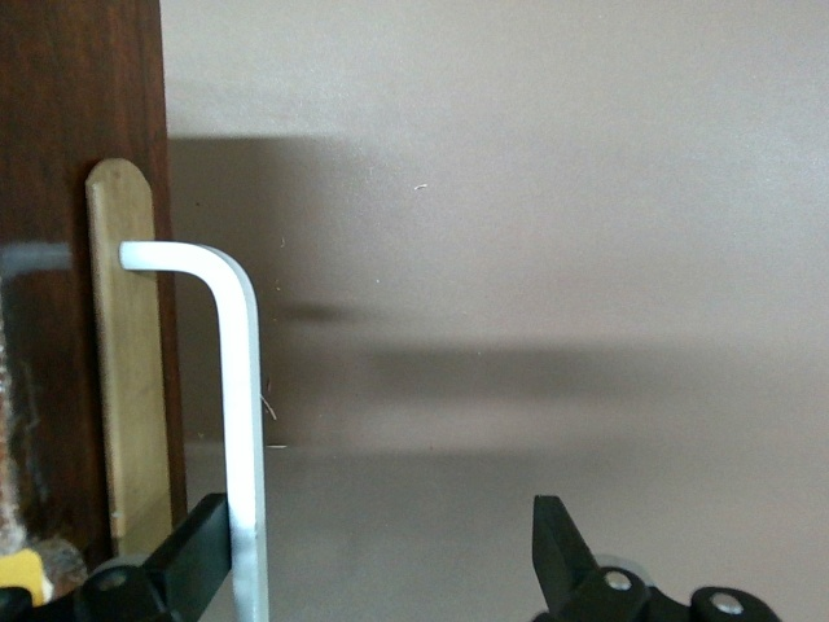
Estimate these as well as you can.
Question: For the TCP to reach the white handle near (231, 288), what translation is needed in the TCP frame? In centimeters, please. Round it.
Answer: left: 4; up: 7; back: 3

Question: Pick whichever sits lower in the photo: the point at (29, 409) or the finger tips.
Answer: the finger tips

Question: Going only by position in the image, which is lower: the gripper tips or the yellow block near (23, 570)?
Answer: the yellow block near (23, 570)

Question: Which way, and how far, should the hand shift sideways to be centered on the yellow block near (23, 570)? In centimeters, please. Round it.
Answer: left: 8

